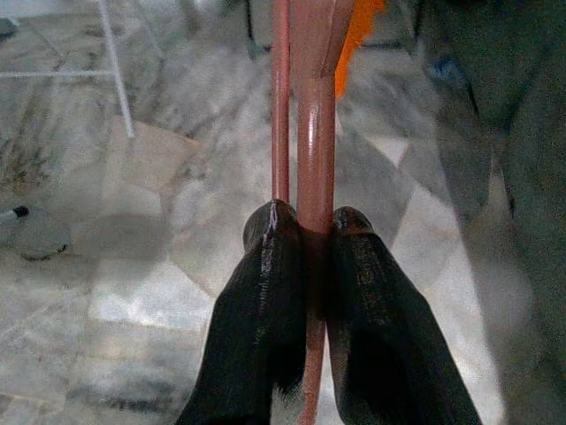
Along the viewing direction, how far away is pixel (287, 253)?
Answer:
Pixel (287, 253) is at a depth of 7.0 centimeters.
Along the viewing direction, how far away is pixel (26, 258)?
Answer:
Pixel (26, 258) is at a depth of 91.0 centimeters.
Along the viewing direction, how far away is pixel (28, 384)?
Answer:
Pixel (28, 384) is at a depth of 75.4 centimeters.
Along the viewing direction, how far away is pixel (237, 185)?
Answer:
Pixel (237, 185) is at a depth of 98.5 centimeters.
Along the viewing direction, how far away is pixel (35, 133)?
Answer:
Pixel (35, 133) is at a depth of 115.8 centimeters.
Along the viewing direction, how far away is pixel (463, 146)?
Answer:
Pixel (463, 146) is at a depth of 100.9 centimeters.
